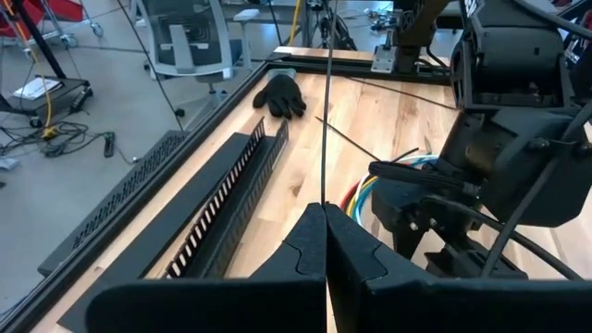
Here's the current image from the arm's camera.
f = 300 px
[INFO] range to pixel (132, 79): 111.5 inches.
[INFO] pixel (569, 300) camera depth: 1.4 inches.
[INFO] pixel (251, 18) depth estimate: 69.8 inches.
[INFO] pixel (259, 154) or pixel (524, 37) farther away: Pixel (259, 154).
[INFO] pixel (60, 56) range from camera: 126.4 inches.
